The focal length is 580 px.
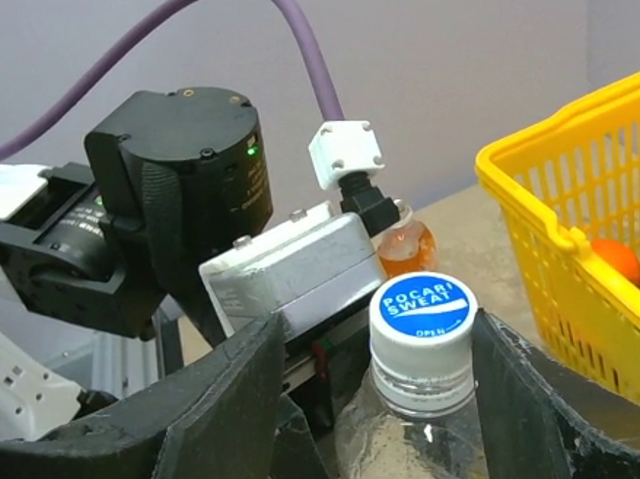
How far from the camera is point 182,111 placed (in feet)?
0.782

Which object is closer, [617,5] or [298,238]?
[298,238]

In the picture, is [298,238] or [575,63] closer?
[298,238]

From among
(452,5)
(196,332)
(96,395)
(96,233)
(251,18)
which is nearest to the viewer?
(96,233)

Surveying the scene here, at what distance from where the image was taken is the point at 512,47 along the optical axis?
2.593 feet

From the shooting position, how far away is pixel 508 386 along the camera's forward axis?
0.098m

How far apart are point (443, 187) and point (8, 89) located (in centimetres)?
58.0

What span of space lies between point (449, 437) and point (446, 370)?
0.024 metres

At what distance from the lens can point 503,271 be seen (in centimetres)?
70.2

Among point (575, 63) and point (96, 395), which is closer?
point (96, 395)

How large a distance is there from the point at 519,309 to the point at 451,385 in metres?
0.540

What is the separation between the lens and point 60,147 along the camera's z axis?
0.708 m

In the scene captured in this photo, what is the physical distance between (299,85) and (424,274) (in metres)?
0.622

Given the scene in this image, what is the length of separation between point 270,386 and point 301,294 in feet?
0.124

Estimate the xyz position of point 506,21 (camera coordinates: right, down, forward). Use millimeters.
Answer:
(255, -299, 767)

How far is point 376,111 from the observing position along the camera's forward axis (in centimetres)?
78.8

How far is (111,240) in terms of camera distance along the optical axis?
26.8 centimetres

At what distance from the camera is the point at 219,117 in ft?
0.773

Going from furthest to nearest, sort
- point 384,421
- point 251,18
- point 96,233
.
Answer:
point 251,18, point 96,233, point 384,421

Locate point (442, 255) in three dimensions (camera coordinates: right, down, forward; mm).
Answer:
(165, 22, 761)

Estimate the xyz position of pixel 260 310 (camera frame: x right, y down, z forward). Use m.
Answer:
(-0.016, 0.020, 0.159)

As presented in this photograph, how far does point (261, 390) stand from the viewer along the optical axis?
0.390 feet

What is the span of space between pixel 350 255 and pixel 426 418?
0.166ft
